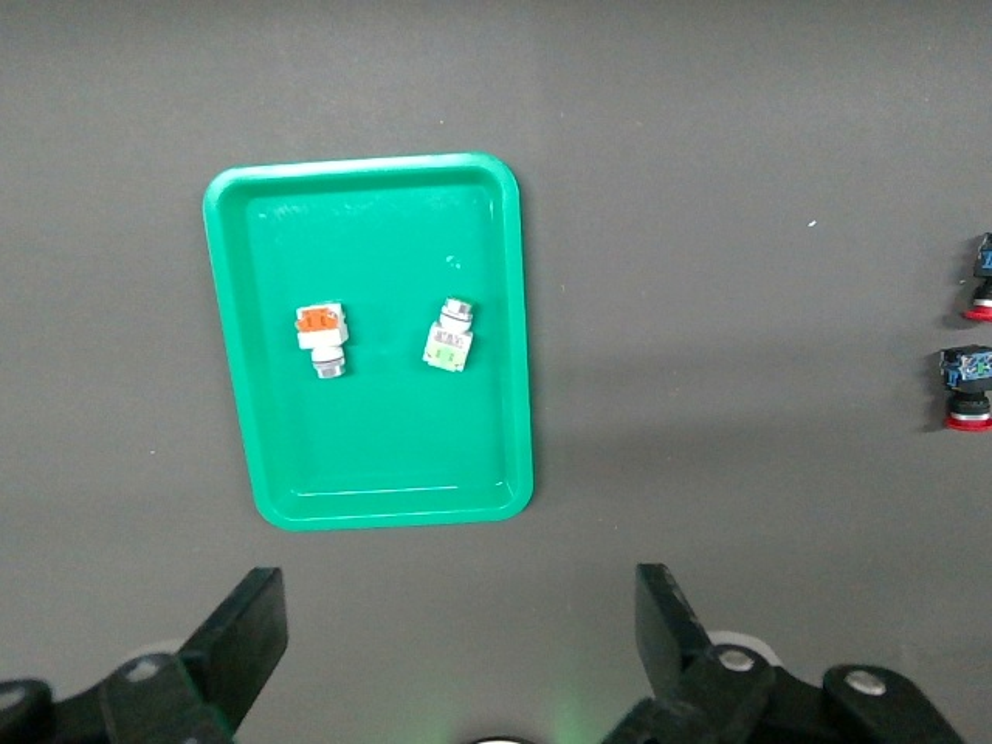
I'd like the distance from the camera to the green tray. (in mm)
580
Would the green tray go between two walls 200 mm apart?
No
